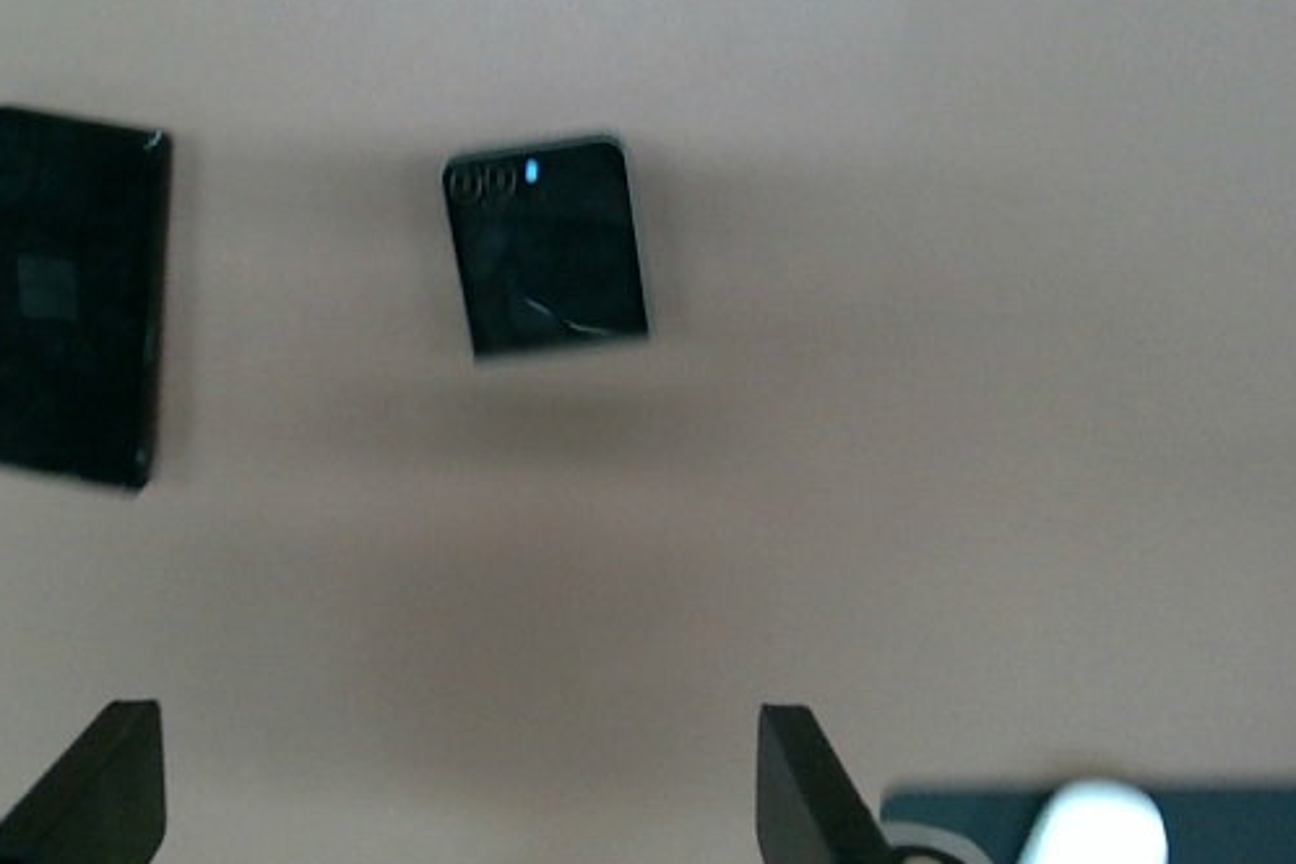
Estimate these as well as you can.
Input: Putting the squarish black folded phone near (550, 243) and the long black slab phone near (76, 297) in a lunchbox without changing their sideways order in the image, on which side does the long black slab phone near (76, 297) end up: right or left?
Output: Left.
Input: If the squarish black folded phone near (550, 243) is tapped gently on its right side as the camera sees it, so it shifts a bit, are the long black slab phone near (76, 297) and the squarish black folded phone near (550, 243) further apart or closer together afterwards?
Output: Closer together.
